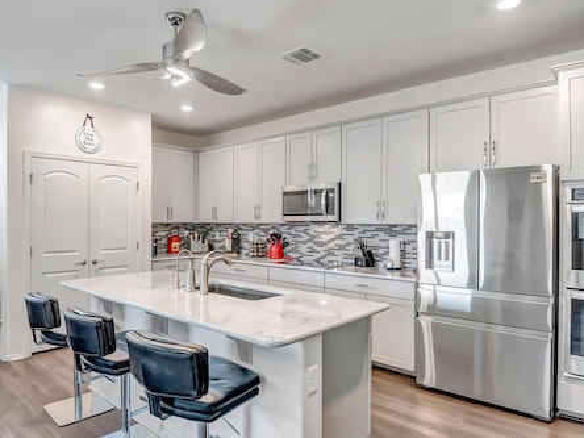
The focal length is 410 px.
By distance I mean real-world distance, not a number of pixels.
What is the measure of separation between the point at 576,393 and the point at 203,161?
4785 millimetres

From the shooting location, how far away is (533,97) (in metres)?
3.44

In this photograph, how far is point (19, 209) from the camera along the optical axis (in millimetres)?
3739

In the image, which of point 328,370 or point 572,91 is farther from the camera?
point 572,91

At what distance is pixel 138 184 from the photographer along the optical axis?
15.7 feet

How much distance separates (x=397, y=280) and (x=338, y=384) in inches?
66.7

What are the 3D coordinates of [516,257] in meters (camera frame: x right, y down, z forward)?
(1.59, 0.28, 3.15)

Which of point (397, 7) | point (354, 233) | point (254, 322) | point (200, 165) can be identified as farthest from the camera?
point (200, 165)

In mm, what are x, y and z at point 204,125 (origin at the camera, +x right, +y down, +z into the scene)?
(-1238, -1299, 5576)

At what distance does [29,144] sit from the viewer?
3823 mm

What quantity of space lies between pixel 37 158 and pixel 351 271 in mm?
3379

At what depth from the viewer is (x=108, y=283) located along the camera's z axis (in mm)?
2879

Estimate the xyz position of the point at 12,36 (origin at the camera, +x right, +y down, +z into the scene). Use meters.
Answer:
(-2.00, -1.31, 2.70)

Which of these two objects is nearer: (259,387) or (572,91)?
(259,387)

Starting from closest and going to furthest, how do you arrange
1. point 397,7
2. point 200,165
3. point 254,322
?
1. point 254,322
2. point 397,7
3. point 200,165

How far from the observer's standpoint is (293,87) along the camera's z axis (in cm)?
405

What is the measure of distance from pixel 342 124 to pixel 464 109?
1.21 meters

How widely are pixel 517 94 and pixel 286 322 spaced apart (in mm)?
2835

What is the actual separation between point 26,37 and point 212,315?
2.46m

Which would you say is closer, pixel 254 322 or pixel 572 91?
pixel 254 322

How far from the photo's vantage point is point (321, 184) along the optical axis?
459 cm

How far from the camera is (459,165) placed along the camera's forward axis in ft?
12.3

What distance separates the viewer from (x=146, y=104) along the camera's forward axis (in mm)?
4505
